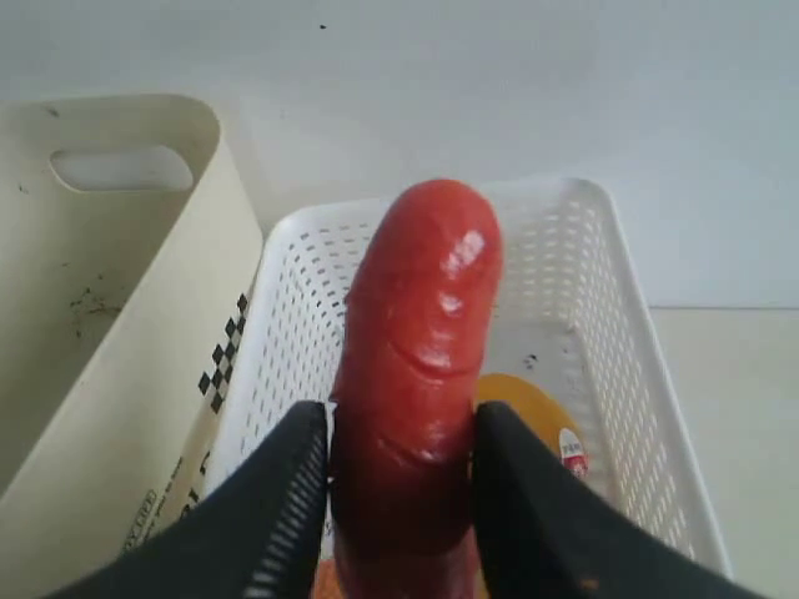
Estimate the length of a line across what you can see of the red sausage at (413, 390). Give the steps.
True size ~ 2.5 cm
Edges: (334, 384), (475, 395)
Size in the image = sqrt((475 - 334)**2 + (395 - 384)**2) = 141 px
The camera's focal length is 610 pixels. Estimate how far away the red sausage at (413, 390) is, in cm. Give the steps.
Depth = focal length * true size / size in the image = 610 * 2.5 / 141 = 10.8 cm
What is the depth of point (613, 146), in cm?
25.0
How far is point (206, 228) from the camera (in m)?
0.22
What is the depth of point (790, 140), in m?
0.23
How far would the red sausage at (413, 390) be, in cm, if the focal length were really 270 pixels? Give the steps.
Depth = focal length * true size / size in the image = 270 * 2.5 / 141 = 4.8 cm
